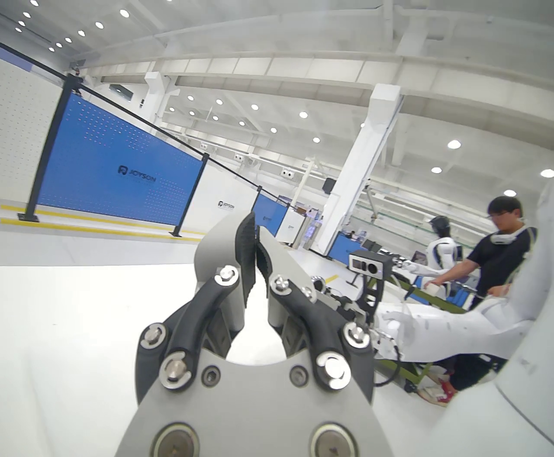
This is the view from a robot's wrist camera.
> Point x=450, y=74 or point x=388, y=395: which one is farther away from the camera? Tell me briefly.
Point x=450, y=74.
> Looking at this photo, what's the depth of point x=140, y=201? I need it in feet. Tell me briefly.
Depth: 7.5 feet.
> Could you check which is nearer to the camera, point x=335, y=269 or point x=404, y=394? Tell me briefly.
point x=404, y=394
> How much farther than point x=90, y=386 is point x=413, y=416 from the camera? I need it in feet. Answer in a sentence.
It's 3.7 feet farther away.
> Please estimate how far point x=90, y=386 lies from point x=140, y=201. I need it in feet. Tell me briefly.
About 7.9 feet.
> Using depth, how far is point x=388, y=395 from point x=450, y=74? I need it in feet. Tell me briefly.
Roughly 18.6 feet.
